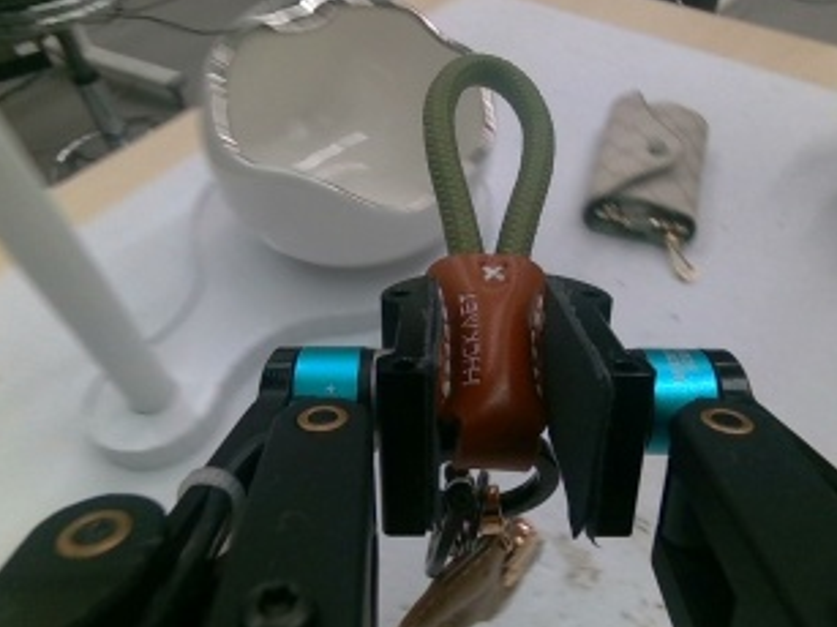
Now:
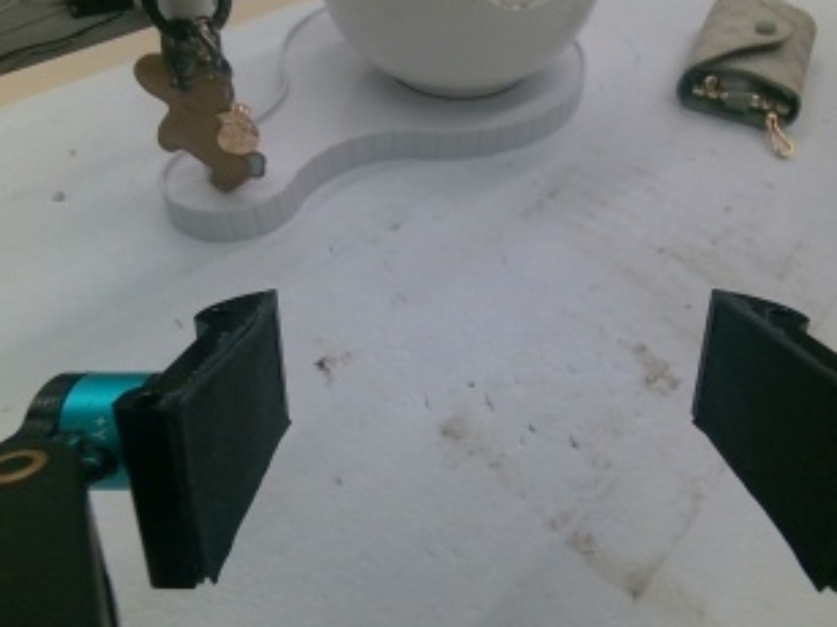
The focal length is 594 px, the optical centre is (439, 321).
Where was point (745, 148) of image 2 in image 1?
[650, 274]
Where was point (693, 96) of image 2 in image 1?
[599, 220]
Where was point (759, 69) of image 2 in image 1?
[655, 196]
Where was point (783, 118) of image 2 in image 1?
[683, 238]
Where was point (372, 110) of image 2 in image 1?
[286, 293]
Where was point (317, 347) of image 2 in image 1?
hidden
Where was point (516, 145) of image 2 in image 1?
hidden
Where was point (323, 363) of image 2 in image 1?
hidden
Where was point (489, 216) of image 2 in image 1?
hidden
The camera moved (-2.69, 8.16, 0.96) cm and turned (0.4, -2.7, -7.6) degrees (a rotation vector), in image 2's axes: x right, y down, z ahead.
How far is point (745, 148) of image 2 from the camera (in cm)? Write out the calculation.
Match in image 1: (650, 274)
Lens distortion: small
Without the rotation = (650, 274) rotated by (-0.4, 2.7, 7.6) degrees = (686, 308)
Shift in y = 308 - 148 = 160 px
Pixels from centre = 308 - 321 = -13 px
Depth = (focal length * move down - pixels from centre * move ahead) / shift = (594 * 8.16 - (-13) * 0.96) / 160 = (4847.04 - (-12.48)) / 160 = 4859.52 / 160 = 30.4 cm
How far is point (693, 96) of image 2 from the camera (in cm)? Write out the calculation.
Match in image 1: (599, 220)
Lens distortion: small
Without the rotation = (599, 220) rotated by (-0.4, 2.7, 7.6) degrees = (641, 247)
Shift in y = 247 - 96 = 151 px
Pixels from centre = 247 - 321 = -74 px
Depth = (focal length * move down - pixels from centre * move ahead) / shift = (594 * 8.16 - (-74) * 0.96) / 151 = (4847.04 - (-71.04)) / 151 = 4918.08 / 151 = 32.6 cm
